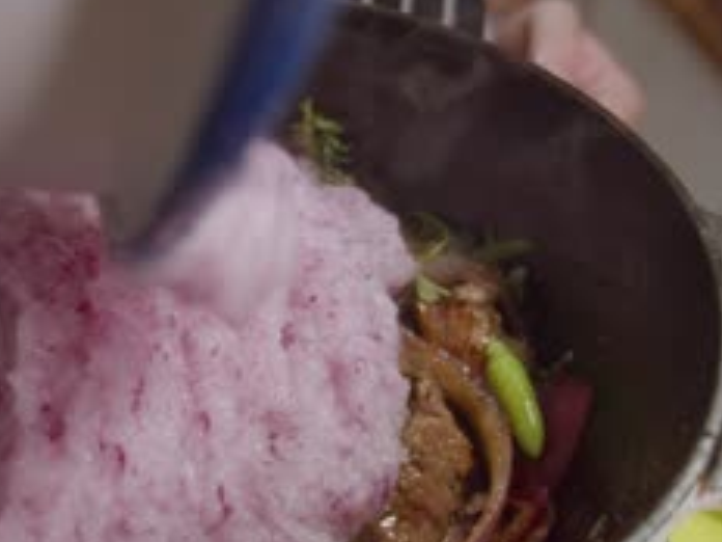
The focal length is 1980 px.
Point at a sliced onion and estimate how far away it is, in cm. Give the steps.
Pixel: (480, 425)
Endpoints: (406, 331), (499, 521)
Span in the image = √((499 - 406)² + (521 - 331)²) = 212 px
True span ≈ 5.7 cm
Distance = focal length × true span / span in the image = 1980 × 5.7 / 212 = 53.2 cm
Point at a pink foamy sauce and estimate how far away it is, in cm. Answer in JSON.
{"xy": [119, 443], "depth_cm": 46.0}
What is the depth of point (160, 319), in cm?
47.5
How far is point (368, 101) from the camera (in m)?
0.567
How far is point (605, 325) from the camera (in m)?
0.524
